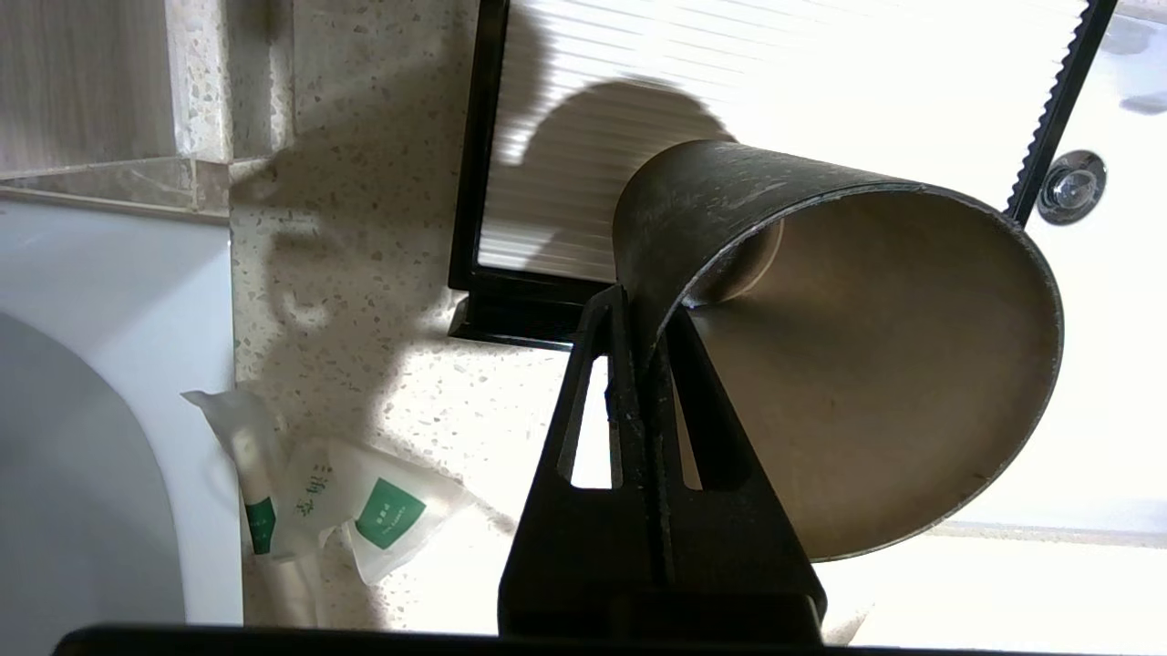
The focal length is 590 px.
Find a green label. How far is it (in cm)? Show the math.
Pixel: (395, 508)
Edges: (365, 504), (407, 528)
Apparent size = √((407 − 365)² + (528 − 504)²) = 48 px
Real size ≈ 2.4 cm
Distance from the camera = focal length × real size ÷ apparent size = 590 × 2.4 ÷ 48 = 29.5 cm
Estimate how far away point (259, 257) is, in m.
0.264
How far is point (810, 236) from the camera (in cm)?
19.3
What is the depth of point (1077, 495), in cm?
38.6
